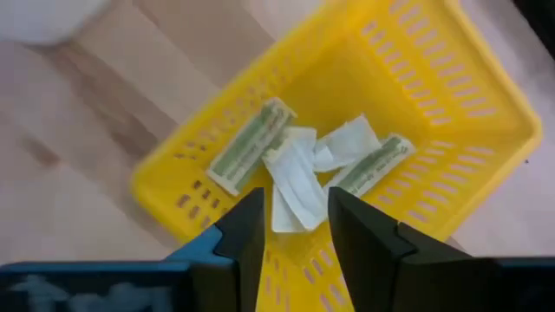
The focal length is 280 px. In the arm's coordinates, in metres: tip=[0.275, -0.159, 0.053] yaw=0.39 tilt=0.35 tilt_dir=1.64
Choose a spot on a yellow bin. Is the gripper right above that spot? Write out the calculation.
Yellow bin: pixel (486, 78)
Where the gripper would land: (284, 184)
Gap right in the picture ≈ 0.090 m
Gap up in the picture ≈ 0.054 m
Picture right, in the arm's axes = (cos(yaw), sin(yaw)) = (cos(0.39), sin(0.39)) = (0.925, 0.380)
Picture up, in the arm's axes = (-sin(yaw), cos(yaw)) = (-0.380, 0.925)
Move = gap right · picture right + gap up · picture up = 0.090 · (0.925, 0.380) + 0.054 · (-0.380, 0.925) = (0.063, 0.084) m
Goal = tip + move = (0.275, -0.159) + (0.063, 0.084) = (0.338, -0.075) m
Distance to move = √(0.063² + 0.084²) = 0.105 m
Lined up (within 0.02 m)? 0.105 ≥ 0.02, so no
